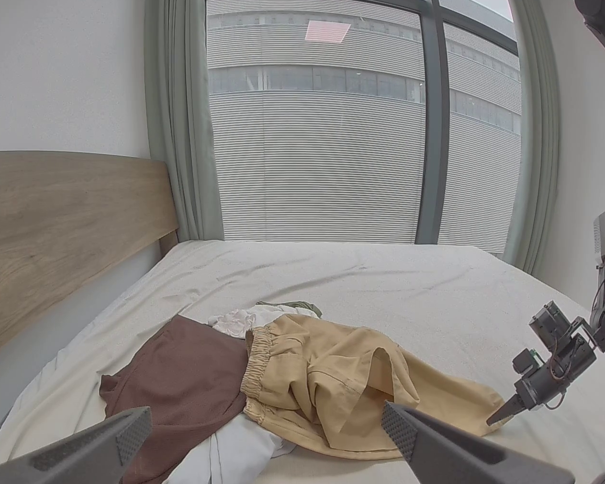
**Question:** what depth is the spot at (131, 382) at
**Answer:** approximately 28.2 cm

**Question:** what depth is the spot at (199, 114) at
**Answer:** approximately 116.9 cm

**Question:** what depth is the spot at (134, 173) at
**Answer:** approximately 89.4 cm

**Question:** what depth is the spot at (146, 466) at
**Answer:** approximately 17.6 cm

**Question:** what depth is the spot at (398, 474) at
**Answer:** approximately 24.3 cm

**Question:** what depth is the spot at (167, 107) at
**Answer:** approximately 114.8 cm

